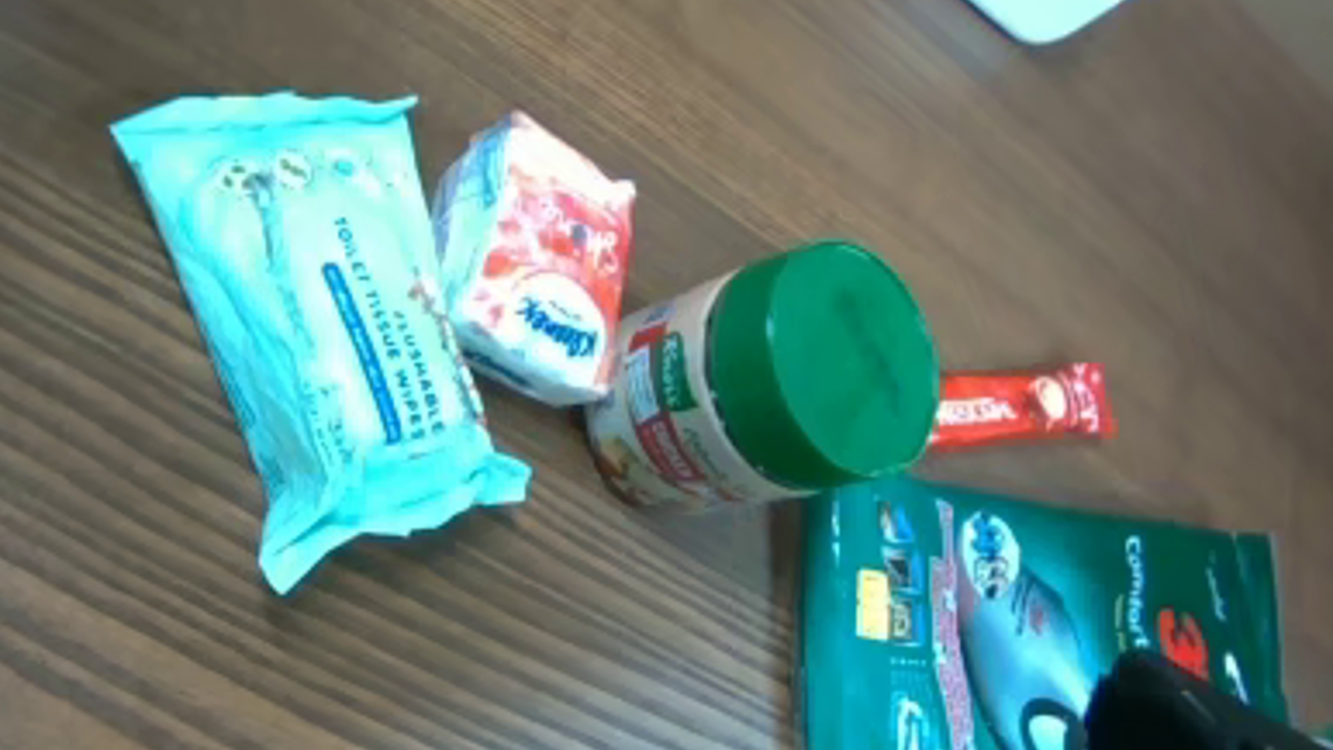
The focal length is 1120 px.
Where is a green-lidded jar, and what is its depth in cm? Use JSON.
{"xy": [768, 406], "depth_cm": 28.6}
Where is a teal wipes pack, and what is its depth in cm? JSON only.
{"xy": [277, 177], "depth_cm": 28.5}
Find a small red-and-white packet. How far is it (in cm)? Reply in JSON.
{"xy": [1037, 406], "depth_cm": 46.0}
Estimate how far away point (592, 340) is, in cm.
31.9
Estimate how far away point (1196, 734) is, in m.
0.080
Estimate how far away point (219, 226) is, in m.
0.276
